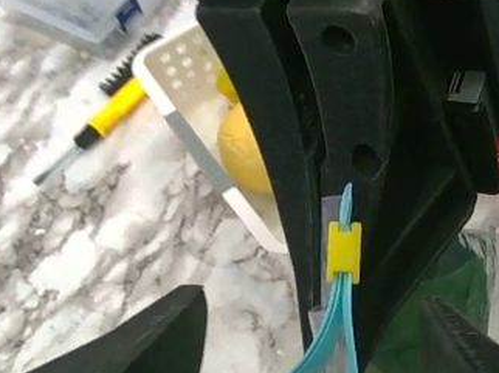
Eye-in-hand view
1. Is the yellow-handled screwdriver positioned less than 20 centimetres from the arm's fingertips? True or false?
false
